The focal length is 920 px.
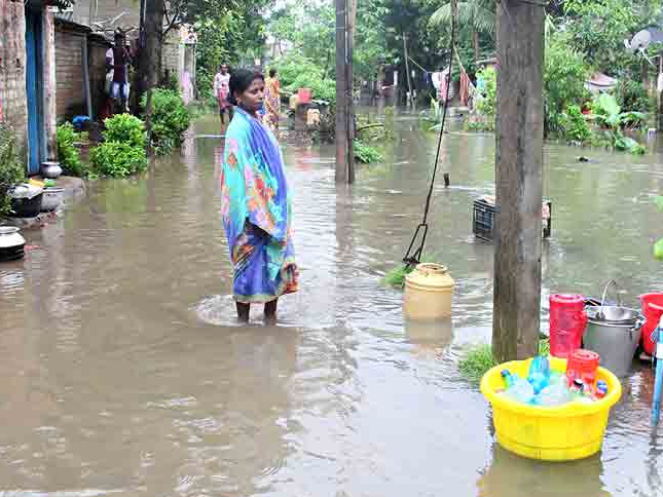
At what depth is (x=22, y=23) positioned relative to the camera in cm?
1256

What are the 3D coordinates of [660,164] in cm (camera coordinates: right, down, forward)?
(687, -175, 1894)

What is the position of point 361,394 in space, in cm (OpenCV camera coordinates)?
(18, 86, 538)

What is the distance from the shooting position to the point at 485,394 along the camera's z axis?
4.37m

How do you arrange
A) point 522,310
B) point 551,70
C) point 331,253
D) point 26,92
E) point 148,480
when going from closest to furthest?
point 148,480, point 522,310, point 331,253, point 26,92, point 551,70

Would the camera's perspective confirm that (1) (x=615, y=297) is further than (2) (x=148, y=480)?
Yes

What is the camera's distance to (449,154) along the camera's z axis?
2095 centimetres

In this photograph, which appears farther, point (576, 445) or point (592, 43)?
point (592, 43)

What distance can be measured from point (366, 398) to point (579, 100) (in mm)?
22023

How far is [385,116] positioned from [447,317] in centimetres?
2994

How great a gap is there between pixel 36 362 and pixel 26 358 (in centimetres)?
12

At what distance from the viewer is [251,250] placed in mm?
6595

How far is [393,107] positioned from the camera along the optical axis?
4243 cm

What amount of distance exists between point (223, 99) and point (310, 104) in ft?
11.0

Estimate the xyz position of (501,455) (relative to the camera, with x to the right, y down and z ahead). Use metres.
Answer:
(0.83, 1.02, 4.49)

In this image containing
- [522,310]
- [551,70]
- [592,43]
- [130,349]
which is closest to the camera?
[522,310]

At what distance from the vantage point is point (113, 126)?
52.6 feet

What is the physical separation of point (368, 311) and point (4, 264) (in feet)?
11.9

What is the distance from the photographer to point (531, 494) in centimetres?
409

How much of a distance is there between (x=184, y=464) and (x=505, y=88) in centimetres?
261

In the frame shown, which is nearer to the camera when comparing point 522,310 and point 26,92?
point 522,310

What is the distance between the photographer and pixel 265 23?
3883 centimetres

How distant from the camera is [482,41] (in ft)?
141
